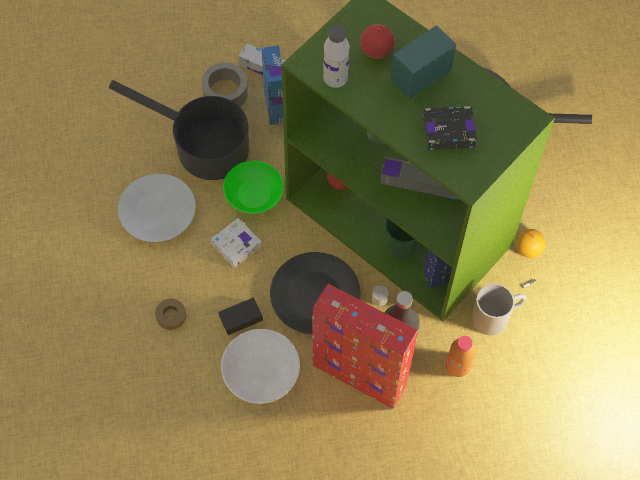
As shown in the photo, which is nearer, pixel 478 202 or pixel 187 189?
pixel 478 202

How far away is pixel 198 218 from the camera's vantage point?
2750mm

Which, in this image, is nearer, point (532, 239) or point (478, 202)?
point (478, 202)

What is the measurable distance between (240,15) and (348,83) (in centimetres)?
80.5

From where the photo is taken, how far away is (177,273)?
2.69 metres

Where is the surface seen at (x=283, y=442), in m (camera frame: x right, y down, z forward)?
(-0.075, 0.417, 2.518)

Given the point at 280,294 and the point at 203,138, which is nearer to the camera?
the point at 280,294

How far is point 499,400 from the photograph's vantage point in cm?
256.3

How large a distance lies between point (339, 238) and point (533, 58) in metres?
0.68

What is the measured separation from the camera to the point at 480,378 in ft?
8.48

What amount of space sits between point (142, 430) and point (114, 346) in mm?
199

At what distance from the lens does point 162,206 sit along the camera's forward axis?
9.051 ft

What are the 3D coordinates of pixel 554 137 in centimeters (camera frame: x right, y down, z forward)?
(54.8, -23.9, 285.4)

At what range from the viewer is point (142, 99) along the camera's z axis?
2.76 metres

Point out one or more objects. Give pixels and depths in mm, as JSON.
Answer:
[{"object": "block", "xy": [240, 316], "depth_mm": 2613}, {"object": "box", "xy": [449, 128], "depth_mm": 2209}]

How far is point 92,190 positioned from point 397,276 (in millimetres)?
721

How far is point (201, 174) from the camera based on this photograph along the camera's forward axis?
2776 mm

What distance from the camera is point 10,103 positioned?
2.88 meters
